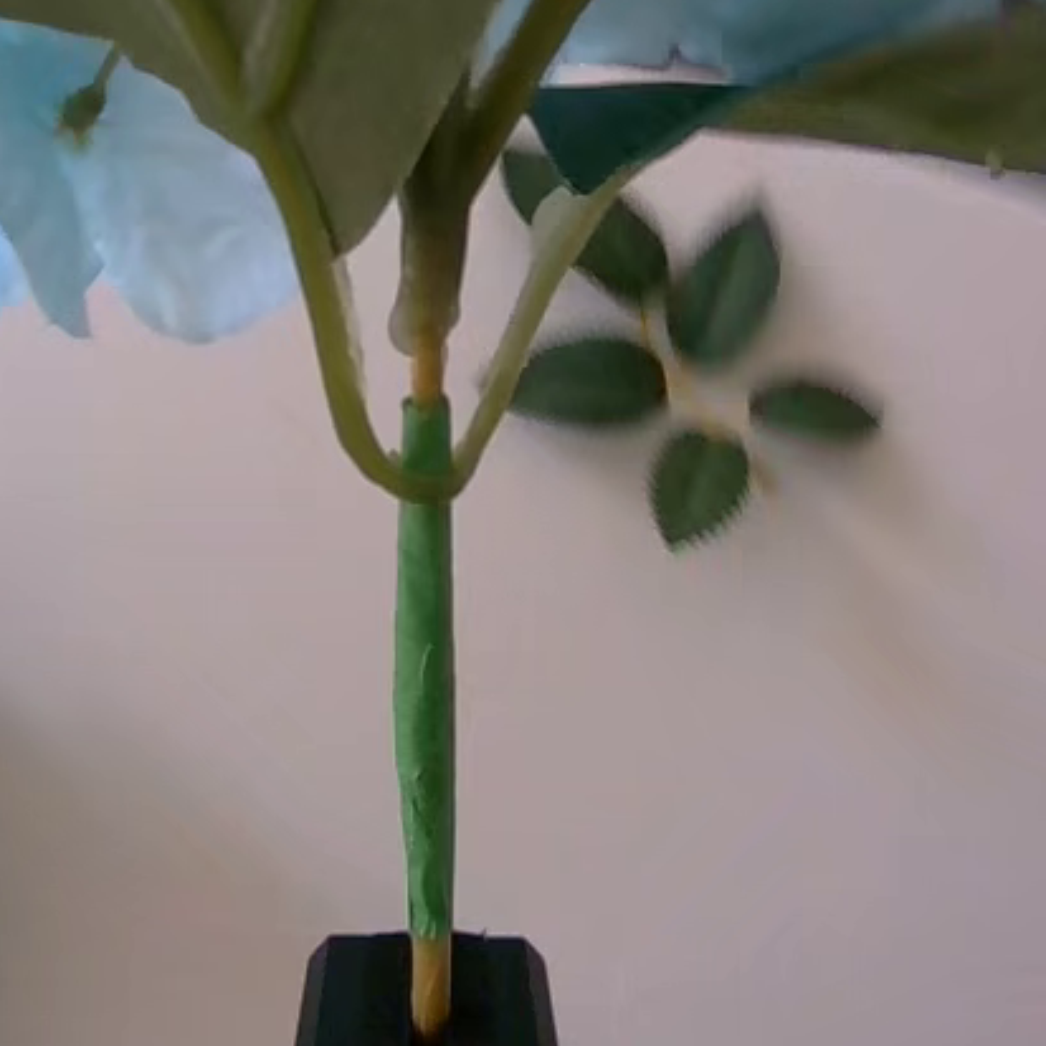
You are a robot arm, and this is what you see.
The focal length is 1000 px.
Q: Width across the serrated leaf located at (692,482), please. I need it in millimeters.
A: 31
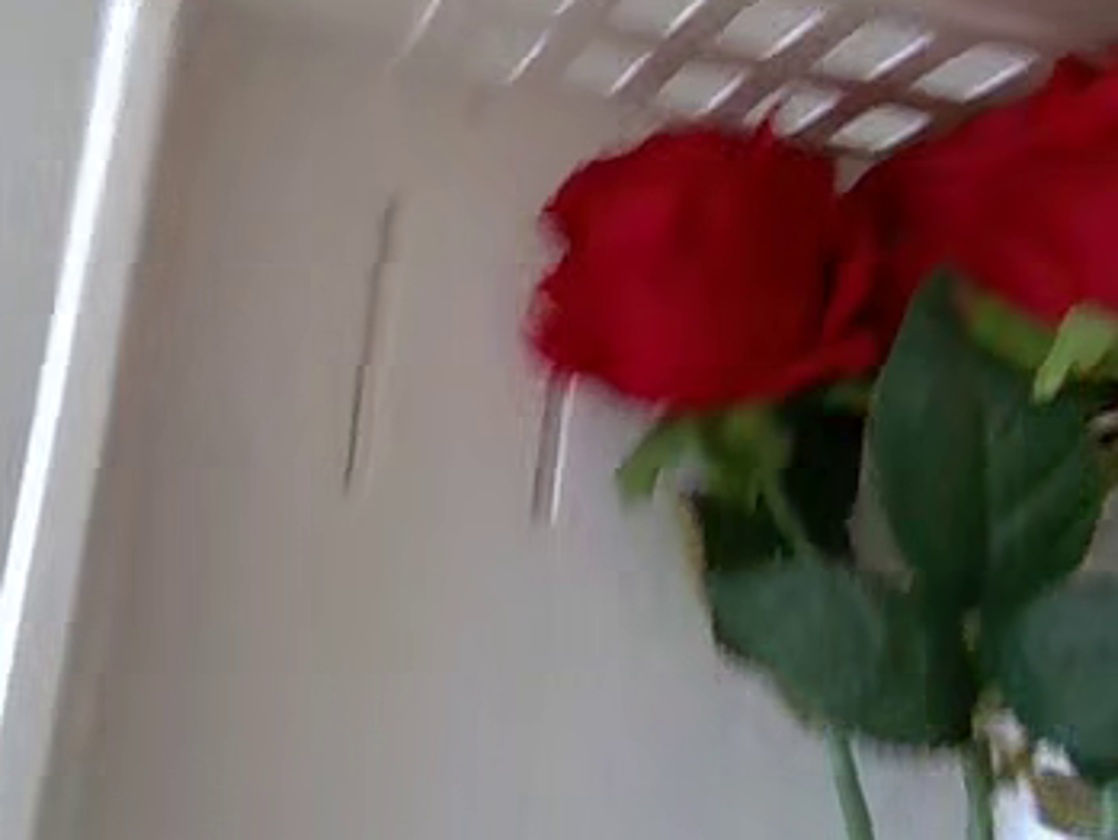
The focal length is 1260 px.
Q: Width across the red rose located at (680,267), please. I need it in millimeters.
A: 72
